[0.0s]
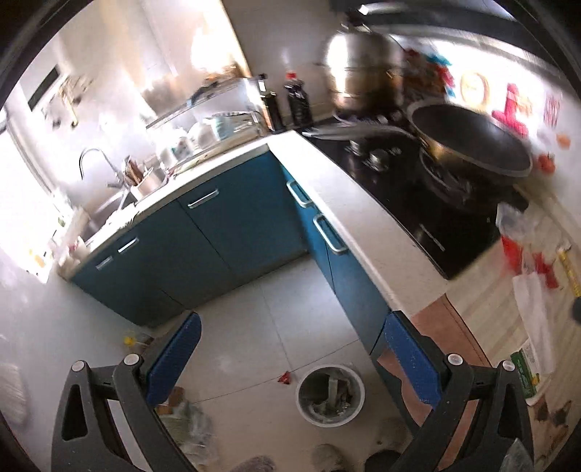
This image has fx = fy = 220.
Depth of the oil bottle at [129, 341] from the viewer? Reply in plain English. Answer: Along the camera's viewing axis, the oil bottle at [129, 341] is 95.7 centimetres out.
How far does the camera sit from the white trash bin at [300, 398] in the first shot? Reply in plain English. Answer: In camera coordinates, the white trash bin at [300, 398] in the first shot has a depth of 71.3 centimetres.
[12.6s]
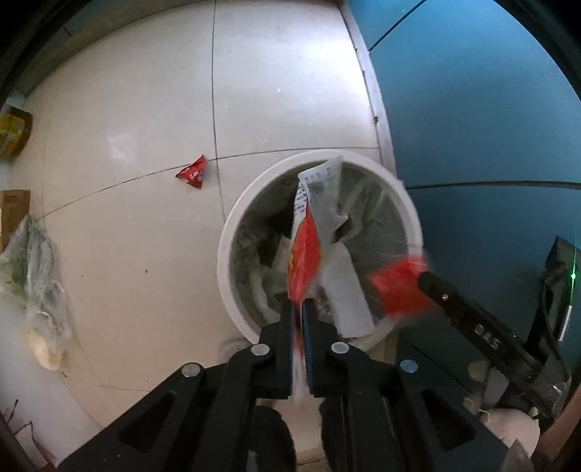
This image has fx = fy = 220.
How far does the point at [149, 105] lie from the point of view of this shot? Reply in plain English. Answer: The camera is separated from the point at [149, 105] by 38.5 centimetres.
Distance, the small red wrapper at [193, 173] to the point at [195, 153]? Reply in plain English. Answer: The distance of the small red wrapper at [193, 173] from the point at [195, 153] is about 4.5 centimetres.
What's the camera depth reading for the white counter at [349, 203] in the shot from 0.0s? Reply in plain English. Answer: The camera sees the white counter at [349, 203] in the shot from 0.0s at a depth of 47.3 centimetres.
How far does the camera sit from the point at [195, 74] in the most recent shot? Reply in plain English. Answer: Measured from the camera, the point at [195, 74] in the most recent shot is 39.2 centimetres away.
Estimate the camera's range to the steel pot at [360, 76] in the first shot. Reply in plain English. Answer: From the lens, the steel pot at [360, 76] in the first shot is about 49.2 centimetres away.
